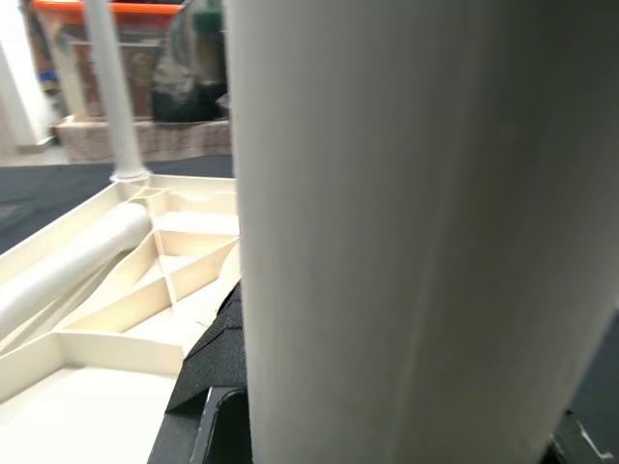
> As seen in the photo, which lies farther from the camera: pixel (x=35, y=263) or pixel (x=465, y=447)?
pixel (x=35, y=263)
> Estimate how far from the lens pixel (x=281, y=270) is. (in cm) Round it. Leave out the unit.
6
> Is pixel (x=142, y=199) at a shallower depth than pixel (x=33, y=241)?
nope
> Which sits closer to the camera, pixel (x=266, y=336) or pixel (x=23, y=415), in this frame?
pixel (x=266, y=336)
> What distance separates pixel (x=23, y=415) from pixel (x=266, y=336) (cm)? Round it. Leave out the unit.
25
